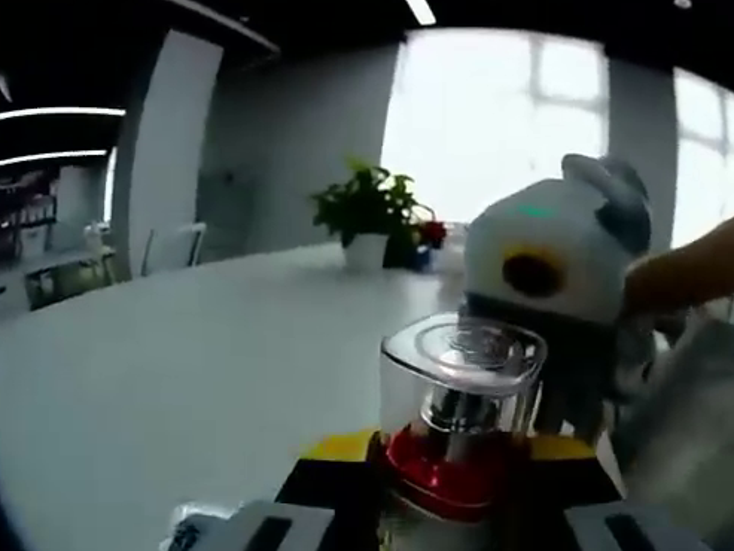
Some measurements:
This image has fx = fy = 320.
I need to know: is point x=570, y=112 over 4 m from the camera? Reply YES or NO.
NO
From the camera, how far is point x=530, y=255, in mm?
101 mm
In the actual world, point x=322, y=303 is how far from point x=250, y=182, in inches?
95.8 in
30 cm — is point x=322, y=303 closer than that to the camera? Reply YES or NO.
NO
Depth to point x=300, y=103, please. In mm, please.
2457 mm
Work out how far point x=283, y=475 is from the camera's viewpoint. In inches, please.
8.3 in
